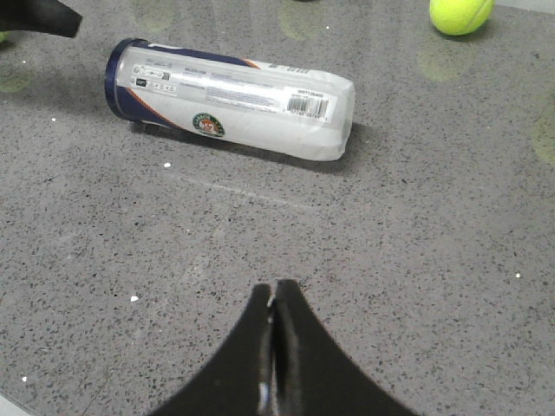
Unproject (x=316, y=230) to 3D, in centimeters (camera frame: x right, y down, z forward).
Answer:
(3.3, 2.6, 33.7)

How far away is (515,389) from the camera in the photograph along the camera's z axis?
0.256 metres

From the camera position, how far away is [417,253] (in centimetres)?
32.0

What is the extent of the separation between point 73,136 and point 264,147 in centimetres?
19.6

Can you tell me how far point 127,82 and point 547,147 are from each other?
14.94 inches

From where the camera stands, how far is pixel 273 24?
0.555 meters

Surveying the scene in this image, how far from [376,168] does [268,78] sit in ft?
0.404

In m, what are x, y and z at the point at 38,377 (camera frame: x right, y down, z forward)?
(-0.149, 0.113, 0.271)

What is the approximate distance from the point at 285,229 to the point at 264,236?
0.058 feet

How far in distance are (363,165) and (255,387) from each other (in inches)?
13.01

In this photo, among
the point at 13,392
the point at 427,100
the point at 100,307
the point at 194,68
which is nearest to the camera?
the point at 13,392

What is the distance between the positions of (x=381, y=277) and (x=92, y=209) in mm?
240

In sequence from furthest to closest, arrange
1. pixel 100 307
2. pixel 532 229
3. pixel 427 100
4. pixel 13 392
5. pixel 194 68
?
1. pixel 427 100
2. pixel 194 68
3. pixel 532 229
4. pixel 100 307
5. pixel 13 392

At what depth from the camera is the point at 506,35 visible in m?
0.518

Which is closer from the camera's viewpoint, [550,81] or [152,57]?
[152,57]

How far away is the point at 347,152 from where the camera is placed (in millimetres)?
394

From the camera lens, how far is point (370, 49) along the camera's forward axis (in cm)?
50.6

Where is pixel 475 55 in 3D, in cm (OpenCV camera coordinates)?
(22.9, -16.3, 49.2)

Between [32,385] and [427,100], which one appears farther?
[427,100]

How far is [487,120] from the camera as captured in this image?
0.416m

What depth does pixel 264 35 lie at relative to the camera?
53.8 cm

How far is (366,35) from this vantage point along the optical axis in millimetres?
529
